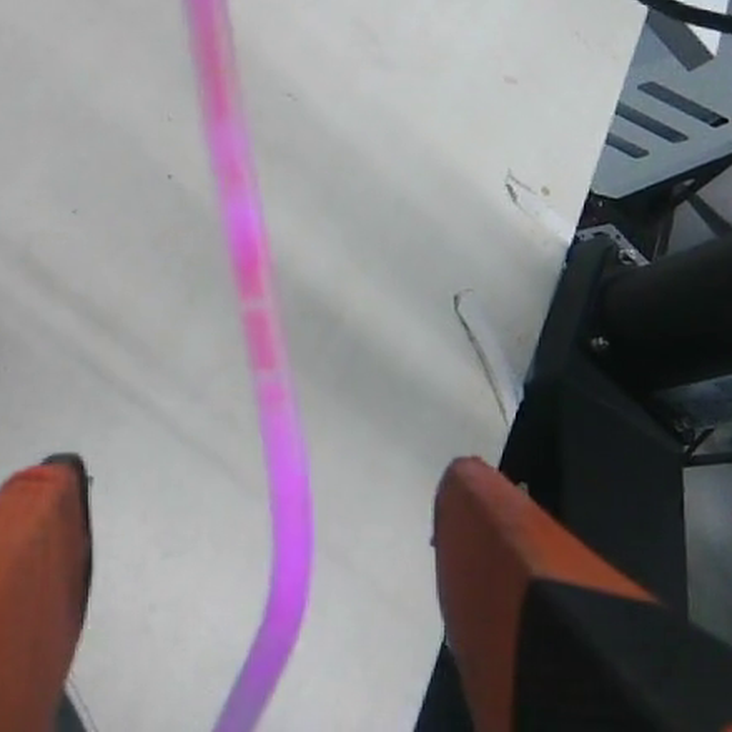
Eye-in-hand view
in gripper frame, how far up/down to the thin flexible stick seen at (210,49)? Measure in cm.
up: 4.6
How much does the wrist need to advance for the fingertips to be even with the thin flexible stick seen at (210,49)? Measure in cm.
29.5
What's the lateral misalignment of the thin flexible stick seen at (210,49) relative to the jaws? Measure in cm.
left: 2.6
